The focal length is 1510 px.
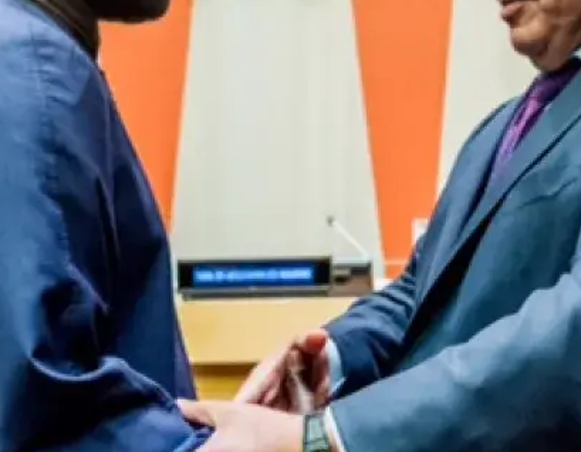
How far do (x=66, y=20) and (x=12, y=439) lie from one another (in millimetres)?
392

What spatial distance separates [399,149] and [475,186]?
136 inches

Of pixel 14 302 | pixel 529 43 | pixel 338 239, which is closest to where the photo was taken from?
pixel 14 302

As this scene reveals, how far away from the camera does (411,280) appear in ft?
5.71

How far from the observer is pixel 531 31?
1.43 m

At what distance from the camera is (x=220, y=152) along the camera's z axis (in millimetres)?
5017

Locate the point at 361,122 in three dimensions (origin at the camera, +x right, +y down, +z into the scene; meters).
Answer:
(0.23, -0.34, 4.92)

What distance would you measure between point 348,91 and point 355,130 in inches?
5.1

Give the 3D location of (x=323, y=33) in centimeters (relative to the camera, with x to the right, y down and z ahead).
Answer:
(11, -63, 496)

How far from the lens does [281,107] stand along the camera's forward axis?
497cm

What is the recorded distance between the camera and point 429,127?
4883 mm

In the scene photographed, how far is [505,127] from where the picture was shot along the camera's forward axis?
1.53m

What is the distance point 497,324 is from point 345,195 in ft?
12.4

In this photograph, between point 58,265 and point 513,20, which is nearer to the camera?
point 58,265

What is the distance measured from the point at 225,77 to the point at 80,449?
3946mm

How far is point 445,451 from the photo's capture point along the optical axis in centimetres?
113

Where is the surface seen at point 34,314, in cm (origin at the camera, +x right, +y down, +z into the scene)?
(-18, 6, 109)

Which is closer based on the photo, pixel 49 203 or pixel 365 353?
pixel 49 203

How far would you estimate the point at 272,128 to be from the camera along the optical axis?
498 cm

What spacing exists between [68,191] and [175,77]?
12.9 feet

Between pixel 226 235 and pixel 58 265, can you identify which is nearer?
pixel 58 265

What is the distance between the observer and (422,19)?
4.90 meters

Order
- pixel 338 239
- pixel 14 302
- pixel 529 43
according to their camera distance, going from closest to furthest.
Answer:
pixel 14 302 < pixel 529 43 < pixel 338 239
